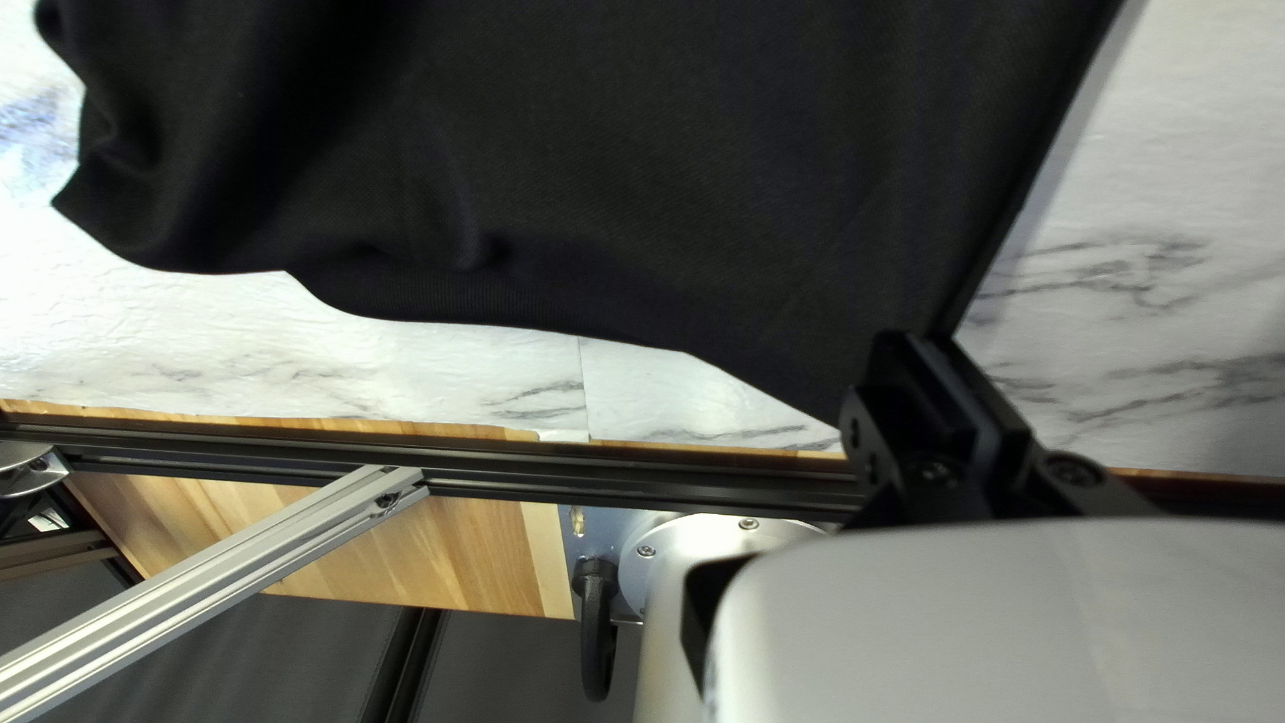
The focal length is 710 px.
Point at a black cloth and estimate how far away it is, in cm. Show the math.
Location: (711, 179)
Endpoints: (59, 210), (1013, 210)
Apparent size = 1013 - 59 = 954 px
Real size ~ 30.0 cm
Distance = focal length * real size / apparent size = 710 * 30.0 / 954 = 22.3 cm
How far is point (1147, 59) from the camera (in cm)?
18.9
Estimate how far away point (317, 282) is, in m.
0.26
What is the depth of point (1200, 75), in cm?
19.0
